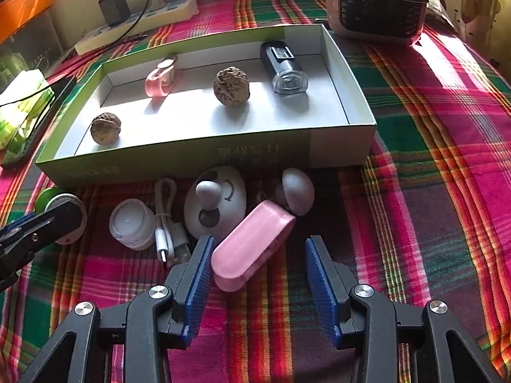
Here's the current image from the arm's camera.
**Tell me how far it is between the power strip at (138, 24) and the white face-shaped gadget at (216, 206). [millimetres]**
411 mm.

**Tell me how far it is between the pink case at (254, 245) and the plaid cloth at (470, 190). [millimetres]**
150 mm.

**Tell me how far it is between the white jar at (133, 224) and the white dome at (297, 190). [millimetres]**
91 mm.

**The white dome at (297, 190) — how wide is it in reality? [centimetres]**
1.6 cm.

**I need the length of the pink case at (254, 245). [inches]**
1.8 in.

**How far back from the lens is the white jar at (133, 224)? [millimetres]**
130 mm.

